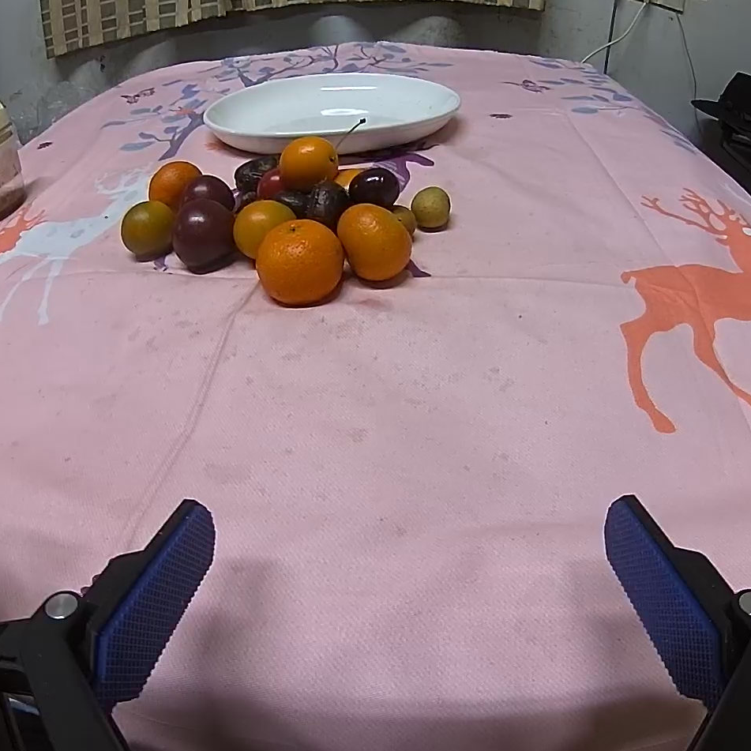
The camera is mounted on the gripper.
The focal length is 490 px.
Against the large orange @ (301, 253), is the white oval plate @ (384, 96) farther from or nearer to the camera? Select farther or closer.
1: farther
2: closer
1: farther
Can you confirm whether the large orange @ (301, 253) is wider than 3 centimeters?
1: Yes
2: No
1: Yes
To be placed on the white oval plate @ (384, 96), does the large orange @ (301, 253) have to go down or up in the frame?
1: up
2: down
1: up
